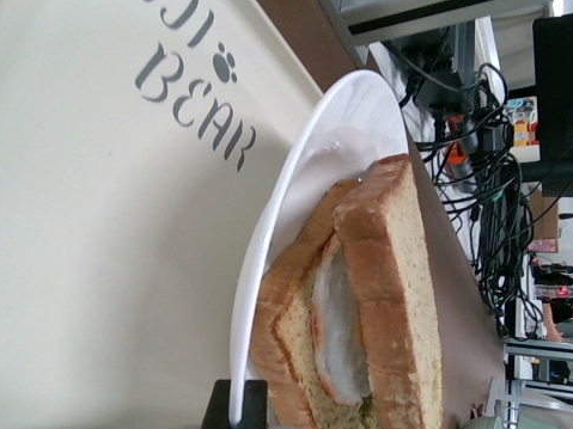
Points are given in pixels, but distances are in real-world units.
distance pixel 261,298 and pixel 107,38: ~115 mm.
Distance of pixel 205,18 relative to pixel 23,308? ~157 mm.
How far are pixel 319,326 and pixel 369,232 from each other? ~46 mm.
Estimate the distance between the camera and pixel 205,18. ~227 mm.
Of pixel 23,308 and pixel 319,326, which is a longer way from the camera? Pixel 319,326.
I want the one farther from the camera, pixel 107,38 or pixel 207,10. Pixel 207,10.
